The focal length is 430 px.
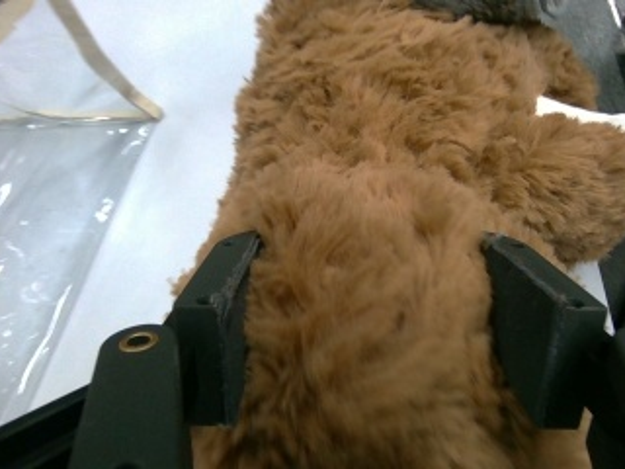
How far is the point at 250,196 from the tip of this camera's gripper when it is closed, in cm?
3.6

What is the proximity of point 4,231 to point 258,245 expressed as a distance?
0.264 m

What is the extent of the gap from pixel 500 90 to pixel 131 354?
0.157 meters

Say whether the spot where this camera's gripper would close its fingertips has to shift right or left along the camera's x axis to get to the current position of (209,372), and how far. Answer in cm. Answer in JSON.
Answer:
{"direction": "left", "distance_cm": 3.2}

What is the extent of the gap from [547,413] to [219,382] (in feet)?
0.189

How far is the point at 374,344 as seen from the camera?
0.268 feet

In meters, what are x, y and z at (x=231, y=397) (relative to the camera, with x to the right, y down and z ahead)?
(-0.015, 0.030, 0.077)

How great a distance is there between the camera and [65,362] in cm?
22.7

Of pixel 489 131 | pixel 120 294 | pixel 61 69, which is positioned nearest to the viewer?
pixel 489 131

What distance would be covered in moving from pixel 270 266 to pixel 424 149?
0.078m

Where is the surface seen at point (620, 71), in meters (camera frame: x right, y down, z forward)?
(0.944, -0.501, 1.250)

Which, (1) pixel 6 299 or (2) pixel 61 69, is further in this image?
(2) pixel 61 69

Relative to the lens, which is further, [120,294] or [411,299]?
[120,294]

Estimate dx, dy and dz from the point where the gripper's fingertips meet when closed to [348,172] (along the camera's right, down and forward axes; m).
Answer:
(-0.004, -0.025, 0.008)

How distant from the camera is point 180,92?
34.0cm

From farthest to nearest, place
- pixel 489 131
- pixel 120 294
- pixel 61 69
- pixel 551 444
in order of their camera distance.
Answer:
pixel 61 69
pixel 120 294
pixel 489 131
pixel 551 444

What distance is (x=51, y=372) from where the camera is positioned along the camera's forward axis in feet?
0.738

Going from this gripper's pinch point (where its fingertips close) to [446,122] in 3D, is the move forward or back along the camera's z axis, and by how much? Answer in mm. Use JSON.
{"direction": "forward", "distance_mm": 36}

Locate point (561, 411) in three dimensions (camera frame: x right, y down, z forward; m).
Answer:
(0.044, 0.031, 0.072)

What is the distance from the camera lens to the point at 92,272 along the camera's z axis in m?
0.257

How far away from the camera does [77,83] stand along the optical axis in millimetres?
365

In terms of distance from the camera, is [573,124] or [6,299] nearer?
[573,124]

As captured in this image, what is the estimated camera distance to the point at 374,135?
149 mm

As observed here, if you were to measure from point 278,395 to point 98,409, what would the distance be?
0.117ft

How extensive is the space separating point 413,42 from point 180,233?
0.566 ft

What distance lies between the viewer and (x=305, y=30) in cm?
18.3

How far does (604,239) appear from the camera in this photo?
15.1 cm
